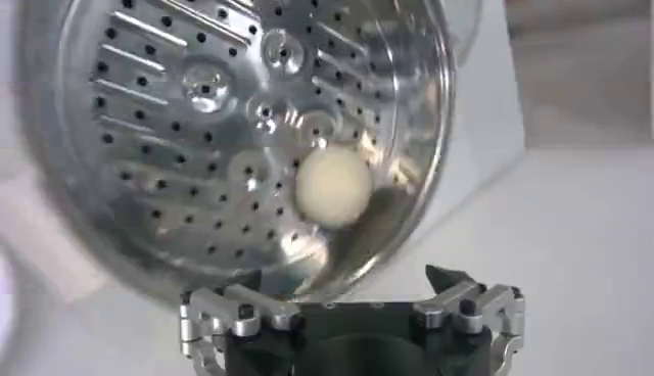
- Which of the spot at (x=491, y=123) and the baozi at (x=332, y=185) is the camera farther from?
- The spot at (x=491, y=123).
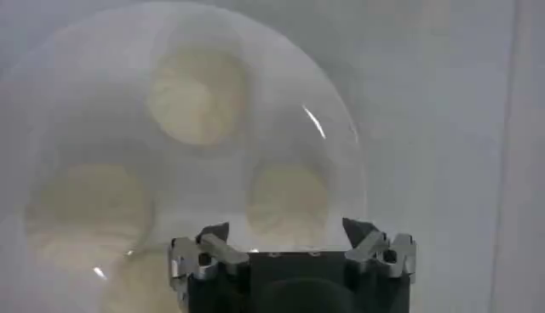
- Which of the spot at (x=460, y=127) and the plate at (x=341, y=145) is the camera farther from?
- The spot at (x=460, y=127).
